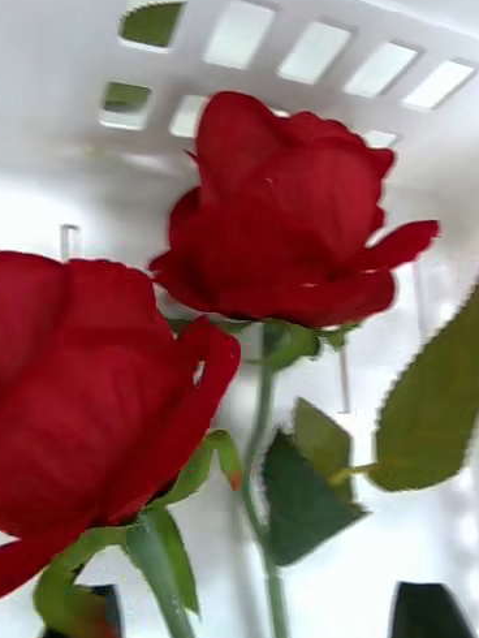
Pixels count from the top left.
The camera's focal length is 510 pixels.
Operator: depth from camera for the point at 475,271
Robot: 253 mm
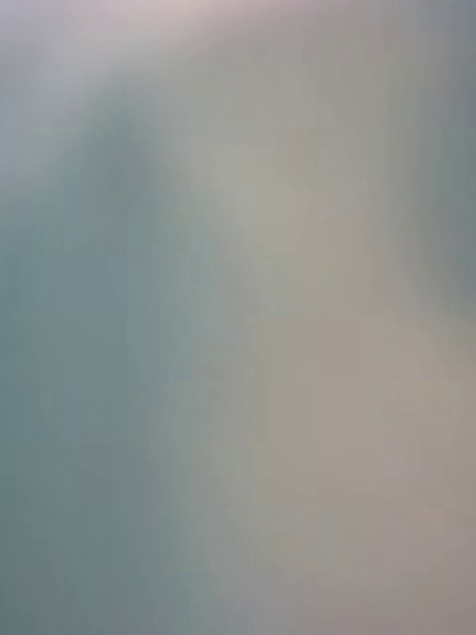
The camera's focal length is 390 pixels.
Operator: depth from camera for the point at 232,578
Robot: 141 mm
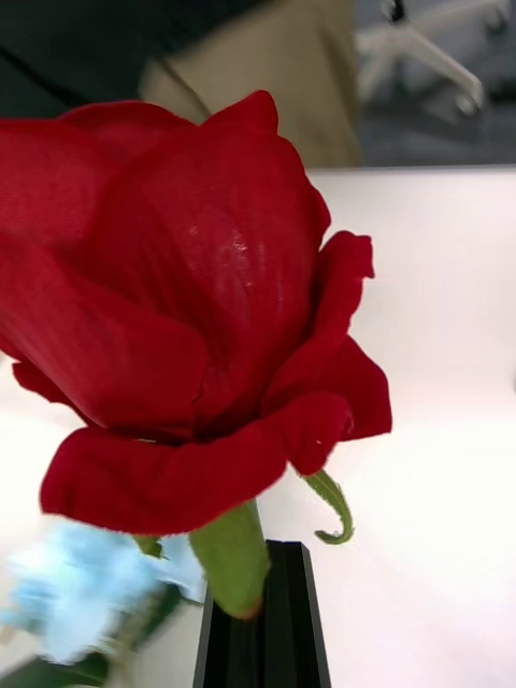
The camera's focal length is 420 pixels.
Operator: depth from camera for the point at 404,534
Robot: 269 mm
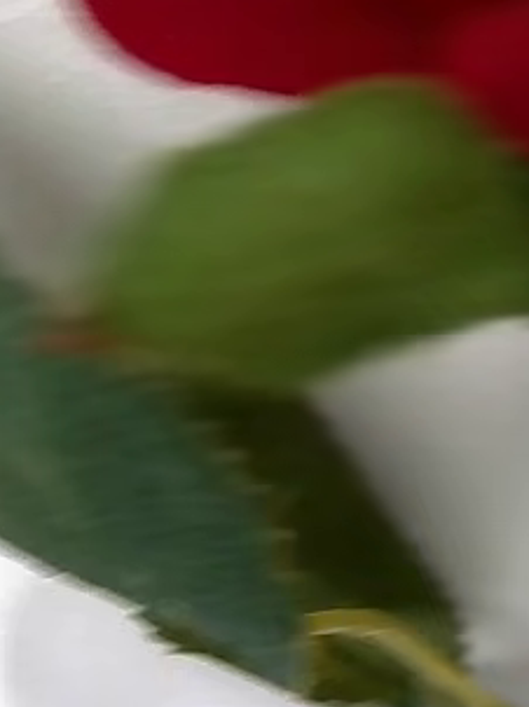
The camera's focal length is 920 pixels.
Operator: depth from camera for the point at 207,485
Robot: 103 mm
